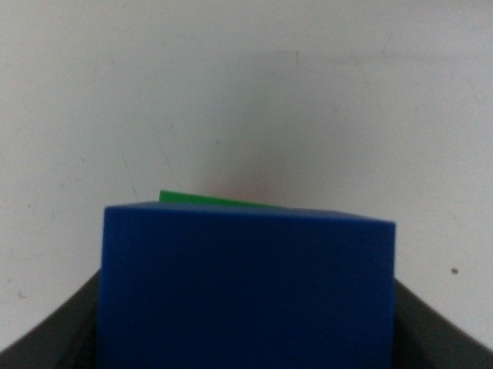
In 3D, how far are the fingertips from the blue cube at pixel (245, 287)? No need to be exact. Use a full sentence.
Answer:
The blue cube at pixel (245, 287) sits 3 centimetres from the gripper's fingertips.
